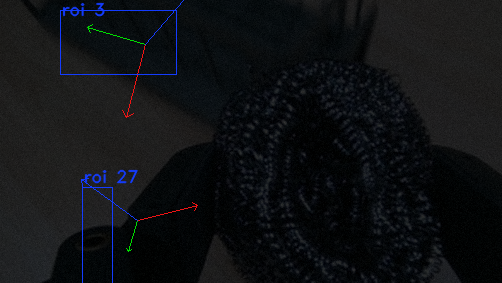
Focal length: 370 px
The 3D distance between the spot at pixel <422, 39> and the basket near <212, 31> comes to 180 mm.
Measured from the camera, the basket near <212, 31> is 155 mm away.
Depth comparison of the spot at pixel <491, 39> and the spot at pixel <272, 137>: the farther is the spot at pixel <491, 39>.
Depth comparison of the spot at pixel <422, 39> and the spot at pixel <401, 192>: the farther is the spot at pixel <422, 39>.
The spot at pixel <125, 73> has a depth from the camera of 268 mm.
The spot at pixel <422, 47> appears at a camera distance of 260 mm.
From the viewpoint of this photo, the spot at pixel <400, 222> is 79 mm away.
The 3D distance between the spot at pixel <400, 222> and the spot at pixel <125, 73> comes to 232 mm.
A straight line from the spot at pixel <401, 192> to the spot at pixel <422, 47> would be 216 mm long.
